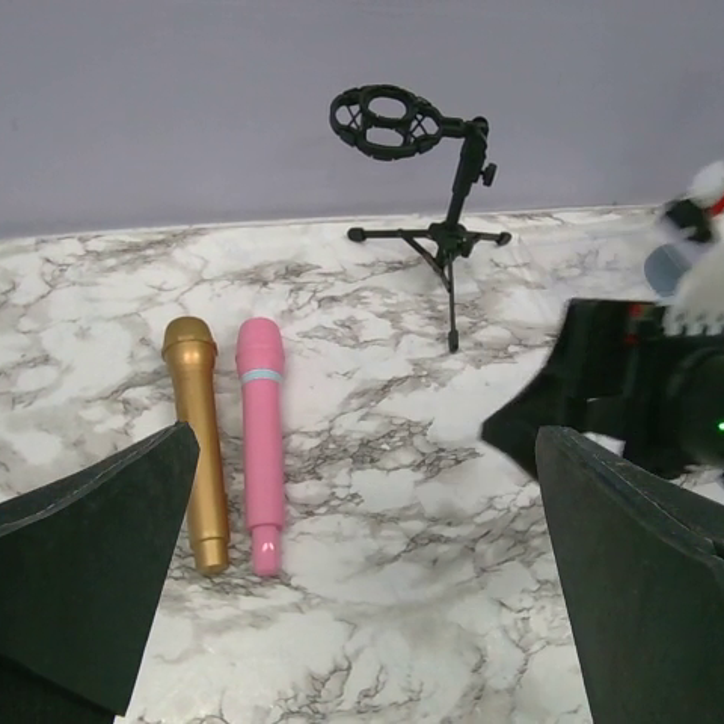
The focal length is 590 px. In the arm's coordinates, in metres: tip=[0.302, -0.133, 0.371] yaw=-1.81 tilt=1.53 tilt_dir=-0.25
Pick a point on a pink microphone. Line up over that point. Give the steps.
Pink microphone: pixel (258, 340)
Where the gripper would land: (311, 687)
Gap right in the picture ≈ -0.073 m
Gap up in the picture ≈ 0.277 m
Picture right, in the arm's axes = (cos(yaw), sin(yaw)) = (cos(-1.81), sin(-1.81)) = (-0.237, -0.972)
Picture up, in the arm's axes = (-sin(yaw), cos(yaw)) = (0.972, -0.237)
Move = gap right × picture right + gap up × picture up = -0.073 × (-0.237, -0.972) + 0.277 × (0.972, -0.237) = (0.287, 0.005) m
Goal = tip + move = (0.302, -0.133) + (0.287, 0.005) = (0.589, -0.128) m
Length of the move = √(0.287² + 0.005²) = 0.287 m
Lined up already (within 0.02 m)? 0.287 ≥ 0.02, so no
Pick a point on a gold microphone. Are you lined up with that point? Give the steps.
Gold microphone: pixel (187, 343)
Where the gripper would land: (311, 687)
Gap right in the picture ≈ -0.133 m
Gap up in the picture ≈ 0.264 m
Picture right, in the arm's axes = (cos(yaw), sin(yaw)) = (cos(-1.81), sin(-1.81)) = (-0.237, -0.972)
Picture up, in the arm's axes = (-sin(yaw), cos(yaw)) = (0.972, -0.237)
Move = gap right × picture right + gap up × picture up = -0.133 × (-0.237, -0.972) + 0.264 × (0.972, -0.237) = (0.288, 0.067) m
Goal = tip + move = (0.302, -0.133) + (0.288, 0.067) = (0.590, -0.066) m
Length of the move = √(0.288² + 0.067²) = 0.296 m
Lined up (within 0.02 m)? 0.296 ≥ 0.02, so no
